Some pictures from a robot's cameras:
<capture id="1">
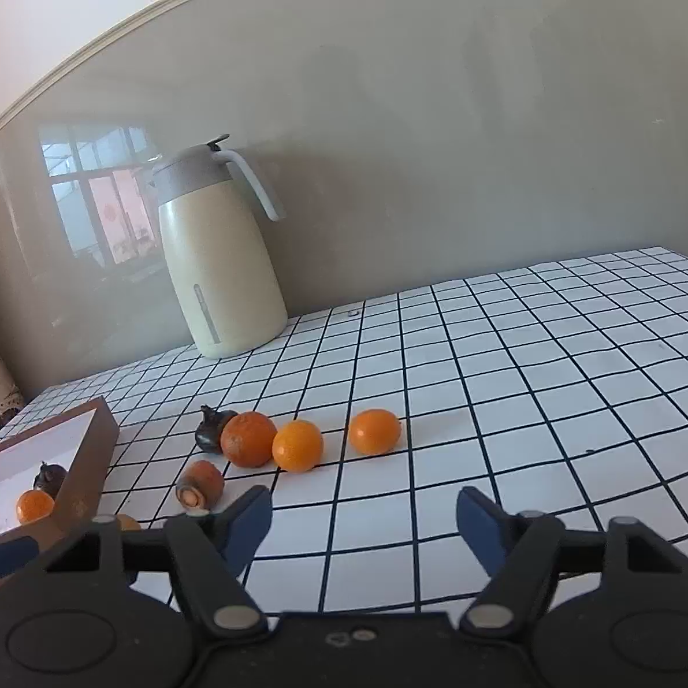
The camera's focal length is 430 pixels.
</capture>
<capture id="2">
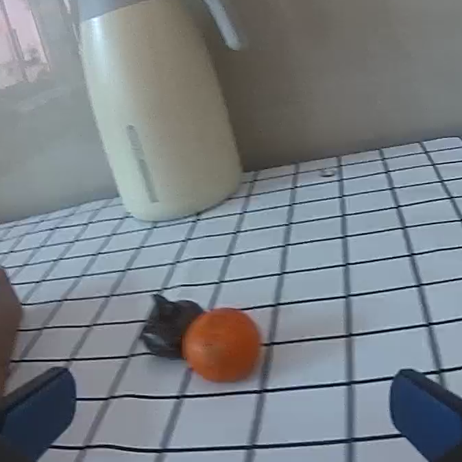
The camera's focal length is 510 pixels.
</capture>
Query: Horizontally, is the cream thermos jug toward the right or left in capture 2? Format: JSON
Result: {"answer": "left"}
